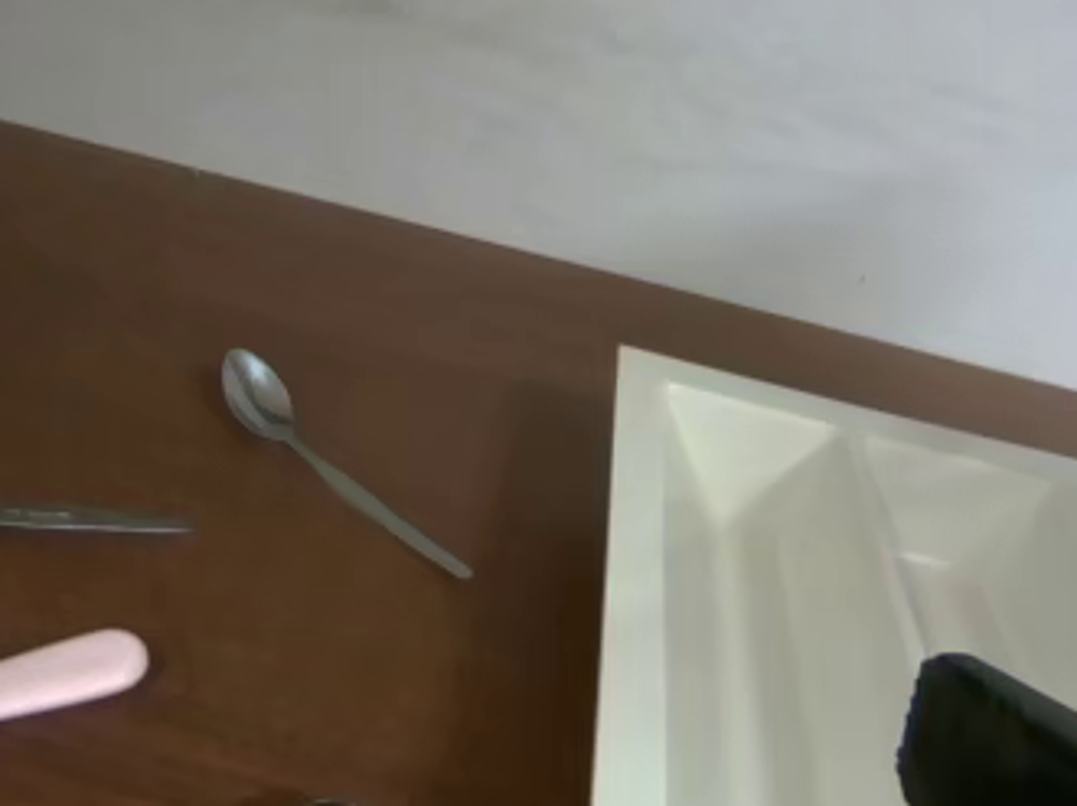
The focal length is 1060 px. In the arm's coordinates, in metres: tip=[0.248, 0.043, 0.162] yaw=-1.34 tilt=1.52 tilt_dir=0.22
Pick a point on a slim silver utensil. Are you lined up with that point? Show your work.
Slim silver utensil: at (259, 399)
Where the gripper would land if lowered vertically: below the image
Error right in the image ~ -0.032 m
Error up in the image ~ 0.304 m
Image right, in the arm's axes = (cos(yaw), sin(yaw)) = (cos(-1.34), sin(-1.34)) = (0.229, -0.973)
Image up, in the arm's axes = (-sin(yaw), cos(yaw)) = (0.973, 0.229)
Move = error right * image right + error up * image up = -0.032 * (0.229, -0.973) + 0.304 * (0.973, 0.229) = (0.288, 0.101) m
Goal = tip + move = (0.248, 0.043) + (0.288, 0.101) = (0.536, 0.144) m
Distance to move = sqrt(0.288**2 + 0.101**2) = 0.305 m
Lined up (within 0.02 m)? 0.305 >= 0.02, so no
